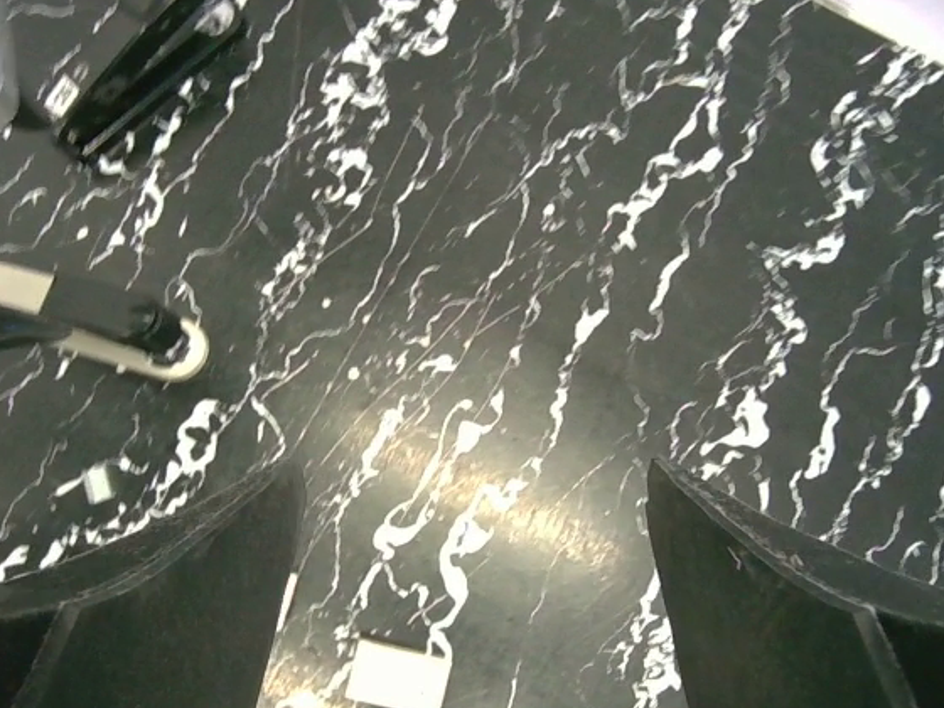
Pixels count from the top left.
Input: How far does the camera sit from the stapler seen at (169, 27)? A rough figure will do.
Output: The depth is 401 mm.
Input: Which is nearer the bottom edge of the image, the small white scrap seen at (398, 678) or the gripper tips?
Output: The small white scrap seen at (398, 678) is nearer the bottom of the image than the gripper tips.
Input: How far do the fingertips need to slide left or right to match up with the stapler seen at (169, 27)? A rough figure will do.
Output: Approximately 189 mm to the left.
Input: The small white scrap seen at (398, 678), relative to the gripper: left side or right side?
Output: Looks like left.
